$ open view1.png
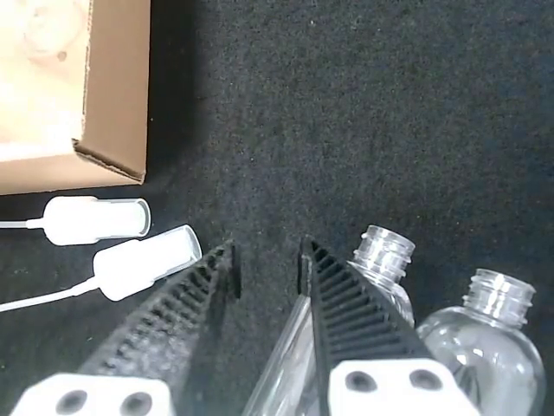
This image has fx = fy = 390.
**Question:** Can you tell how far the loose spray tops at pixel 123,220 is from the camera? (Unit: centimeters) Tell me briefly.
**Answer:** 17.5 centimeters or so.

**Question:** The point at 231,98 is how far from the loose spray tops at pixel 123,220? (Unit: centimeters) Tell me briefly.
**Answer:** That's roughly 7.8 centimeters.

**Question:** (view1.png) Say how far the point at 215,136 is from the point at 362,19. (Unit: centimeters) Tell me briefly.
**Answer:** Best guess: 8.9 centimeters.

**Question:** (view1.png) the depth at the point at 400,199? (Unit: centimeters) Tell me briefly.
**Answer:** It's roughly 16.9 centimeters from the lens.

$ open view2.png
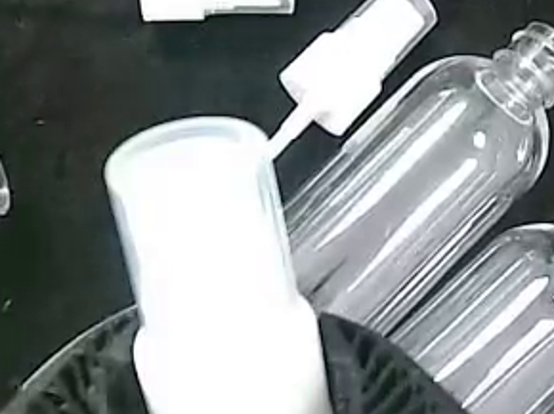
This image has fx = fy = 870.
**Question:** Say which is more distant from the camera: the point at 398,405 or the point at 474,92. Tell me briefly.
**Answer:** The point at 474,92 is more distant.

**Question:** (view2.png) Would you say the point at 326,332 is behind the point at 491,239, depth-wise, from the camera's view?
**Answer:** no

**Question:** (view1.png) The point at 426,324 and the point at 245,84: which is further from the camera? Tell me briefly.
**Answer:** The point at 245,84 is the farther one.

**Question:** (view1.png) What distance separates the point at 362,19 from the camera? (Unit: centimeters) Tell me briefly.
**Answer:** 18.7 centimeters.

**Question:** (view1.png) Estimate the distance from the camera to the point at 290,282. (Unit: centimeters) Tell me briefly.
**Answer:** Somewhere near 17.2 centimeters.

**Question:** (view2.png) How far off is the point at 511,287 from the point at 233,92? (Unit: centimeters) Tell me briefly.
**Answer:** About 9.2 centimeters.

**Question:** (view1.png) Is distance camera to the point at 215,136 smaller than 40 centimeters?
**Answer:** yes

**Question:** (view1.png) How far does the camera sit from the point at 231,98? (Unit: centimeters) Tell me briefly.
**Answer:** Its depth is about 19.5 centimeters.

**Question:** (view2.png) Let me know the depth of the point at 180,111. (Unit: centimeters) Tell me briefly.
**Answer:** It's about 24.4 centimeters away.

